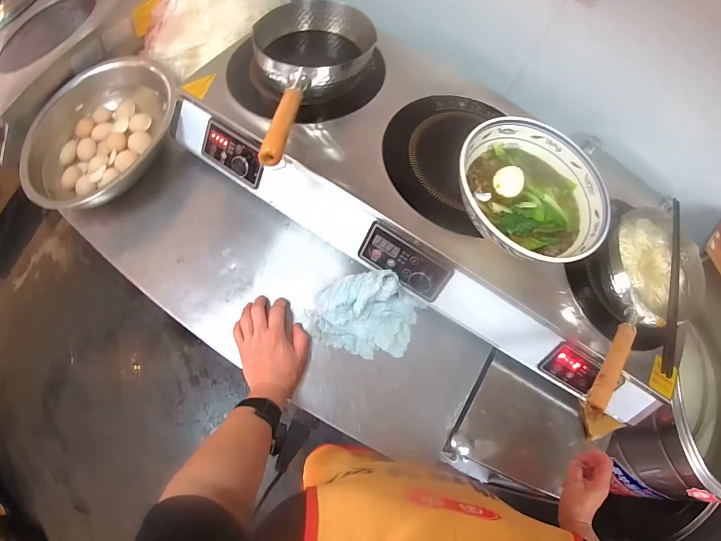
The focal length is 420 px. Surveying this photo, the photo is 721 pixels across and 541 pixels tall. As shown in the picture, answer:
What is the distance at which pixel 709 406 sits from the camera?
959 mm

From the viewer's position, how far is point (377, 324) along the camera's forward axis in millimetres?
637

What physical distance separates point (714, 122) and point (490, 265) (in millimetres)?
755

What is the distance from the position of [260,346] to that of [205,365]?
88.1 cm

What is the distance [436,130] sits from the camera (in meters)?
0.657

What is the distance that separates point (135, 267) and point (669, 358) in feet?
2.829

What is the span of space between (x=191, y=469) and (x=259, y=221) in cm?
45.5

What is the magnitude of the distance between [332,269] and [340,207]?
0.373 ft

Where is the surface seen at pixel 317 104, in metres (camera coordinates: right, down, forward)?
(-0.086, -0.293, 0.702)

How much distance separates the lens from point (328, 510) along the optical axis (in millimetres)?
268

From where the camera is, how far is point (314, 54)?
26.11 inches

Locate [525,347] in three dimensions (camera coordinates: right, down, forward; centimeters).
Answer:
(27.2, 12.9, 64.3)

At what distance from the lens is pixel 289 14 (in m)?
0.582

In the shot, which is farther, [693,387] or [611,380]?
[693,387]

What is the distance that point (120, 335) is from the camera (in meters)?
1.375

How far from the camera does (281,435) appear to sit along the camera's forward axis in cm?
50.6

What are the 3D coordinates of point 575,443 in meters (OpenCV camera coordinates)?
(0.373, 0.316, 0.623)

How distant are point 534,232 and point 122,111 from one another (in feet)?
2.625

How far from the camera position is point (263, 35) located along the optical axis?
23.23 inches
